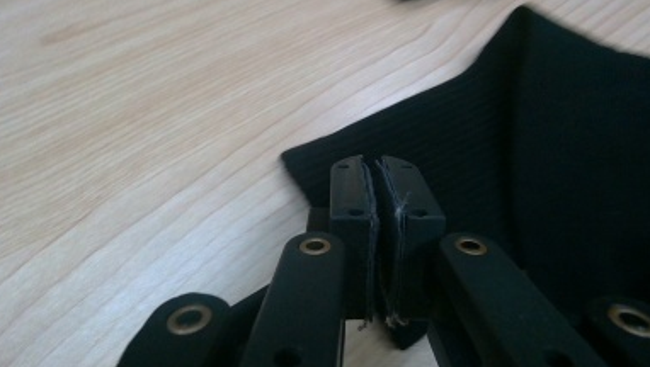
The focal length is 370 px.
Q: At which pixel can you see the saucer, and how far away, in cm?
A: I can't spot any saucer.
Q: Is point <315, 43> more remote from the camera than the black ribbed cloth at <572, 169>?
A: yes
